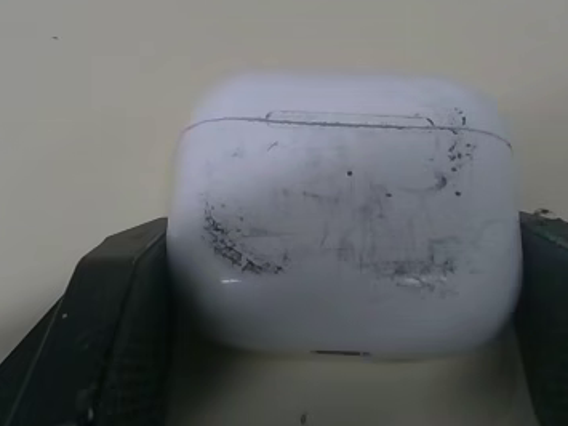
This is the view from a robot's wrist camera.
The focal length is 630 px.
The spot at <496, 116> and the case at <346, 218> are 3 centimeters apart.
The distance between the lens and the spot at <127, 285> is 7 centimeters.
The depth of the spot at <109, 231> is 10 centimeters.
The camera is separated from the case at <346, 218> by 8 centimeters.
Measured point to point, the spot at <109, 231> and the spot at <423, 237> are 5 centimeters apart.
The camera's distance to the spot at <450, 183> comes out to 8 centimeters.
Judging by eye, the spot at <423, 237> is 8 centimeters from the camera.
